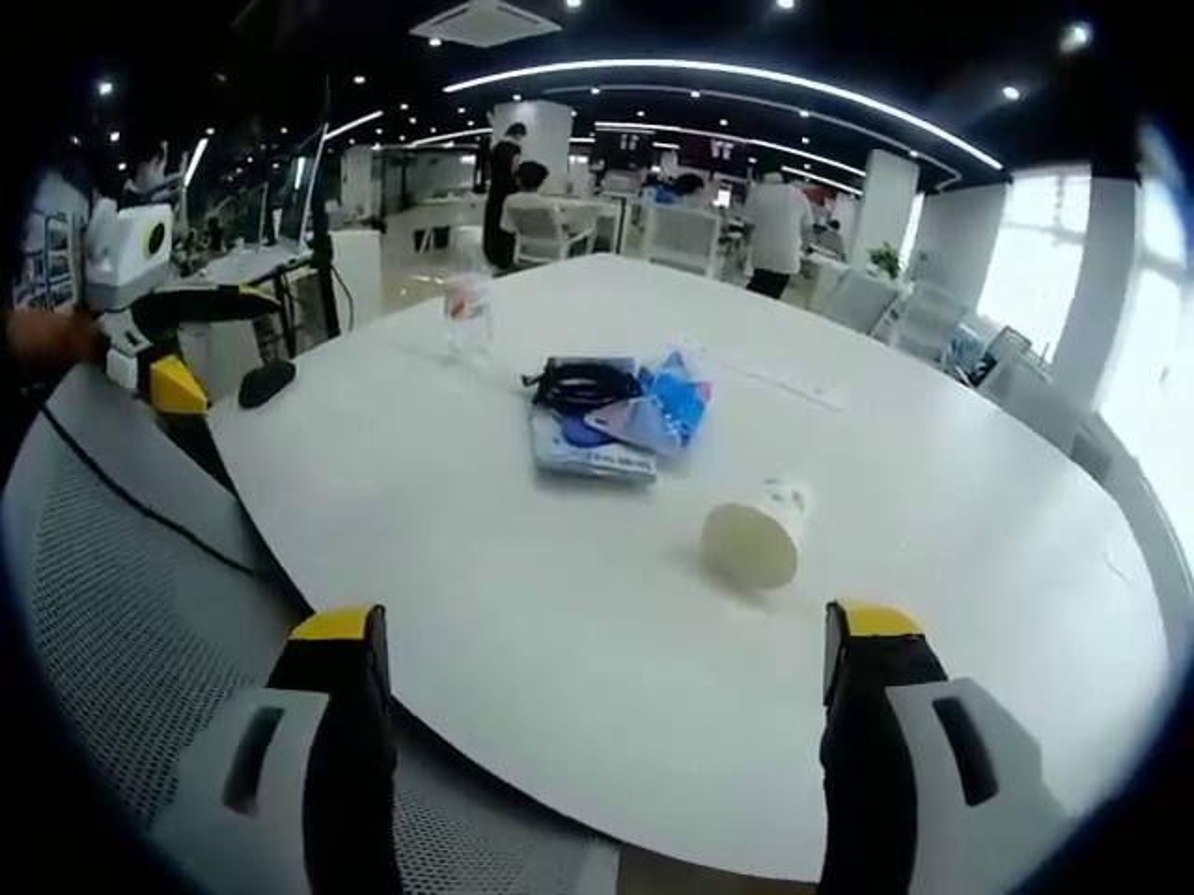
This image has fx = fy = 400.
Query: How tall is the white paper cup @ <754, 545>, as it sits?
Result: Its top is 0.063 metres up.
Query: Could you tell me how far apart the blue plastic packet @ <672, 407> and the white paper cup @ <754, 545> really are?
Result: About 0.184 metres apart.
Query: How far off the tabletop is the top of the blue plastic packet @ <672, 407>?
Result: Its top is 0.052 metres up.
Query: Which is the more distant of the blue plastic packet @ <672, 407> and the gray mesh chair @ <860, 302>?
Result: The gray mesh chair lies farther out.
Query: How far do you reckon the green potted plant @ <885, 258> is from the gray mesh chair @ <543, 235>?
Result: They're about 2.982 metres apart.
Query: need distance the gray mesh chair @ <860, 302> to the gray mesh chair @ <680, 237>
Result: Straight line: 1.369 metres.
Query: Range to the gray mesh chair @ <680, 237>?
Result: Around 2.310 metres.
